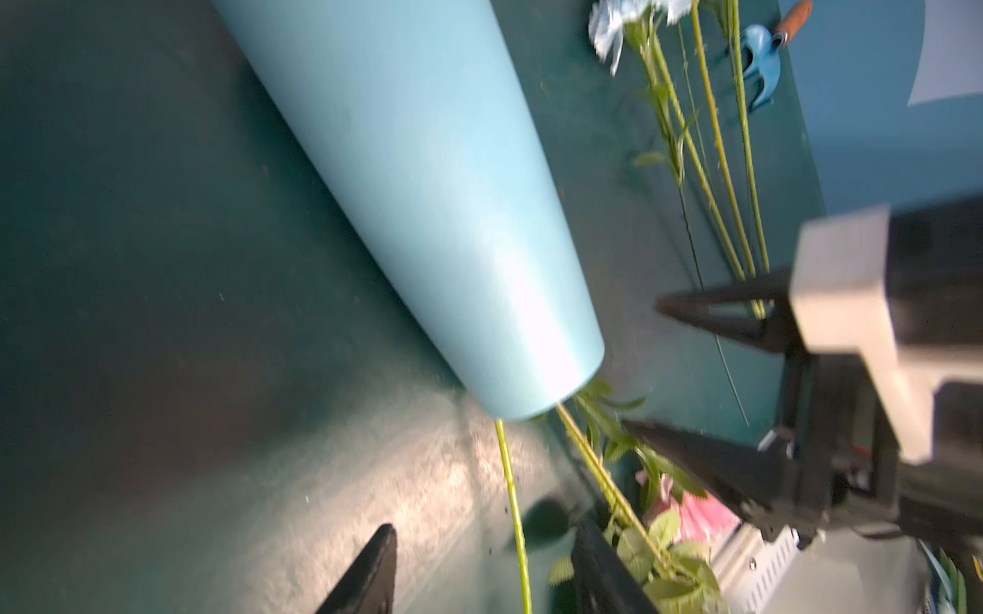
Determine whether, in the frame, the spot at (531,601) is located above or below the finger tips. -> Below
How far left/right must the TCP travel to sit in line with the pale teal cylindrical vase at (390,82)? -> Left: 30 millimeters
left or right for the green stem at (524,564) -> Right
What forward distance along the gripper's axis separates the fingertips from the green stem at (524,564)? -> 59 millimeters
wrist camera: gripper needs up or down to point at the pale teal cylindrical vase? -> Up
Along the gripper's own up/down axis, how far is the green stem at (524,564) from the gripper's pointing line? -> Down: 117 millimeters
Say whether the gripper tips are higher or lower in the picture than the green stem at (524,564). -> Higher
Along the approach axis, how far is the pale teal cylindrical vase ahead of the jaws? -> 69 millimeters
